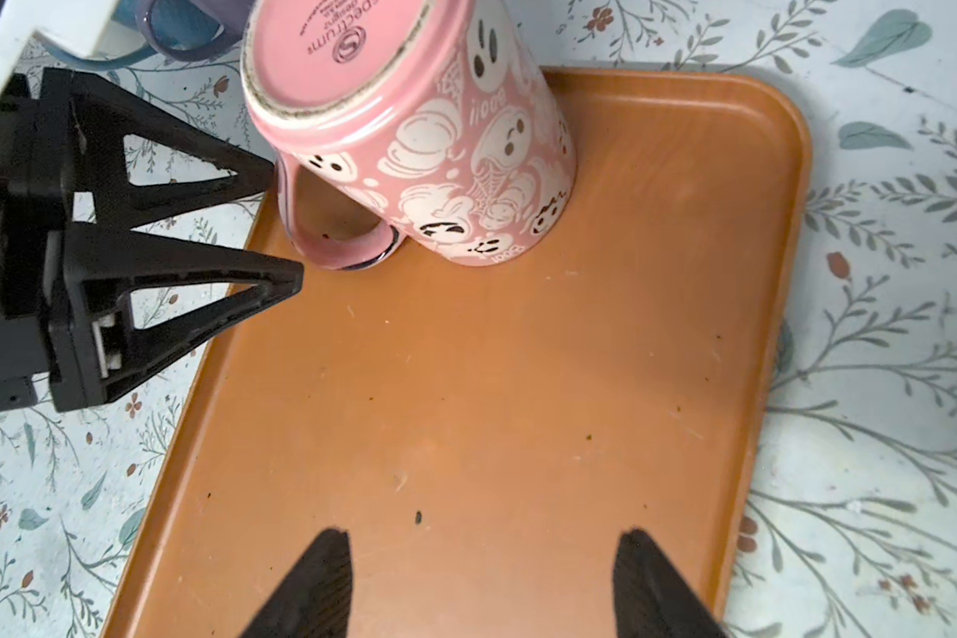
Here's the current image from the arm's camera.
If someone dragged the tray located at (487,417) to the mug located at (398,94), would that drag bring the object closer to the camera or farther from it? Closer
In the wrist camera image, which vertical direction is the tray located at (487,417) from the mug? Reply with down or up. Down
Must the gripper travel right to line up horizontally with the mug, which stays where it is? Answer yes or no. No
